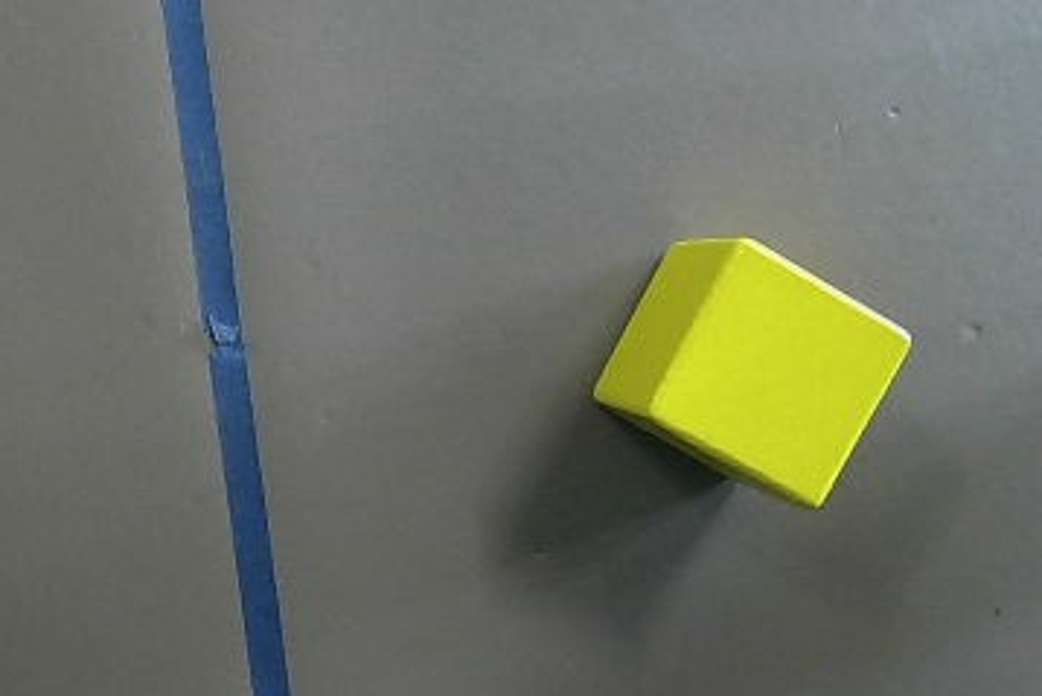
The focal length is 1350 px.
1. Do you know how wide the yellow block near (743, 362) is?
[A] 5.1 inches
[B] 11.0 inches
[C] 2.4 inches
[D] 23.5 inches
C
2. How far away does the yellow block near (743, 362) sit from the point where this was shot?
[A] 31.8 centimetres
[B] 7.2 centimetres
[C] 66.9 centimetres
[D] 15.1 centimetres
A
